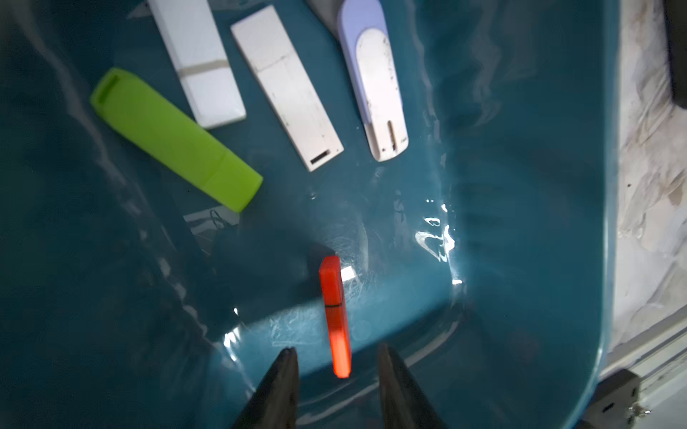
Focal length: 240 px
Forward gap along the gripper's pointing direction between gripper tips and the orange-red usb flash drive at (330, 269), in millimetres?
23 millimetres.
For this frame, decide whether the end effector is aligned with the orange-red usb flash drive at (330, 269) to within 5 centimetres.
Yes.
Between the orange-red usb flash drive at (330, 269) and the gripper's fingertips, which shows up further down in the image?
The gripper's fingertips.
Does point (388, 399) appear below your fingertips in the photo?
Yes.
